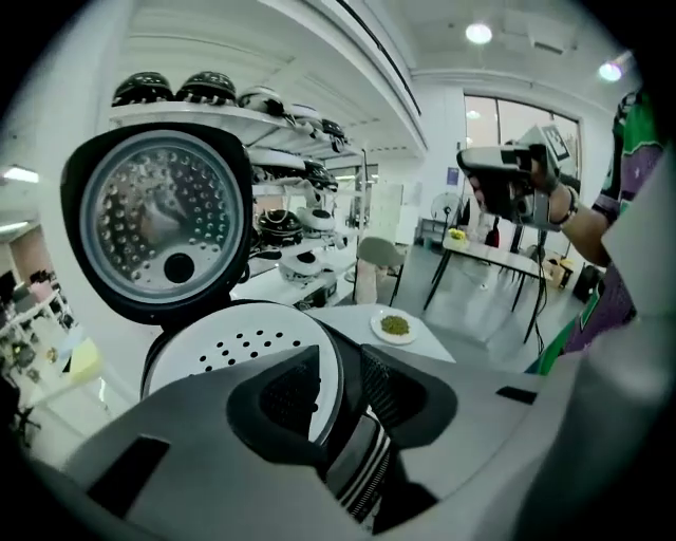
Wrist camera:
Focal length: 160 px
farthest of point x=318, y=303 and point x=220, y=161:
point x=318, y=303
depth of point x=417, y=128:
2.43 m
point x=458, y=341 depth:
1.29 m
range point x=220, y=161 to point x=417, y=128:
3.96 m
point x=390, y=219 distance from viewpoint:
4.37 m
